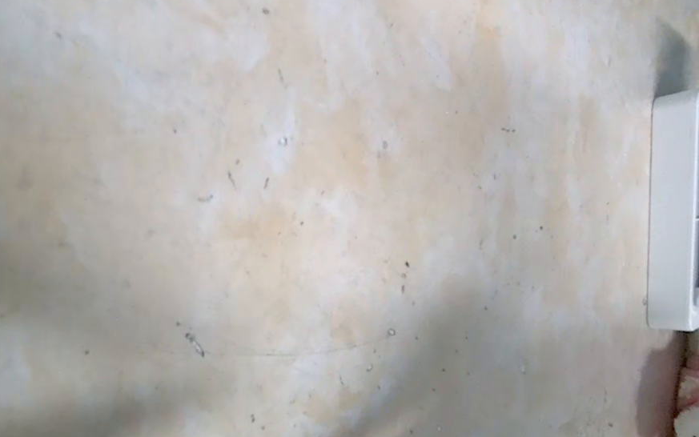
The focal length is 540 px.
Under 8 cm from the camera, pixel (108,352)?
No.
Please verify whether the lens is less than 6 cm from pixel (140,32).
No.
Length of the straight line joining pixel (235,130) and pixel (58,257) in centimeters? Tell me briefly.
Just about 5.3 cm.
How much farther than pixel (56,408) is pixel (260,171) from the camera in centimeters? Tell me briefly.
It's 4.5 cm deeper.
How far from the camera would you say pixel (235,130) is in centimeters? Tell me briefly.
Somewhere near 13.4 cm.
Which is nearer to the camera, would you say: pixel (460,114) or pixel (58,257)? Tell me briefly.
Pixel (58,257) is closest.
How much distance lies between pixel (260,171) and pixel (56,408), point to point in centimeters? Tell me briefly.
About 7.2 cm, straight-line.
